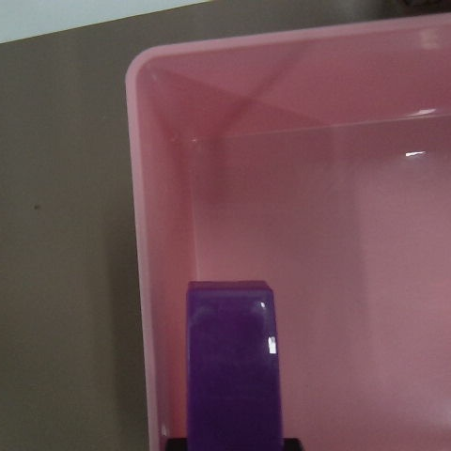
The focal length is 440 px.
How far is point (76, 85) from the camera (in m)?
0.288
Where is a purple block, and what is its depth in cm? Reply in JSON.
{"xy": [235, 415], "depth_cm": 13.5}
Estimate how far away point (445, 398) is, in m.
0.247
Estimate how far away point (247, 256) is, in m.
0.266
